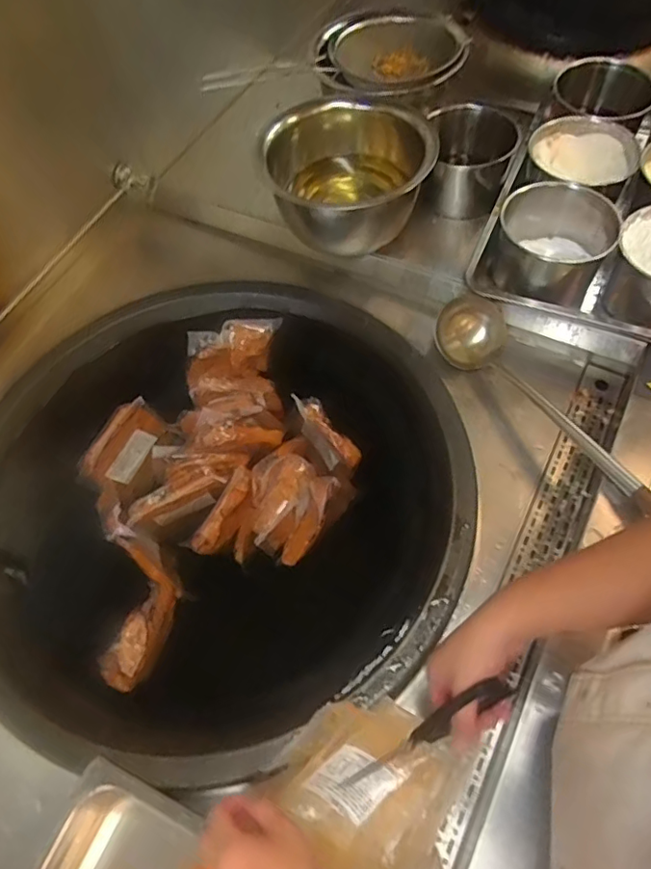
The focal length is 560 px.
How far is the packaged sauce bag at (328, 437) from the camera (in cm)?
90.6
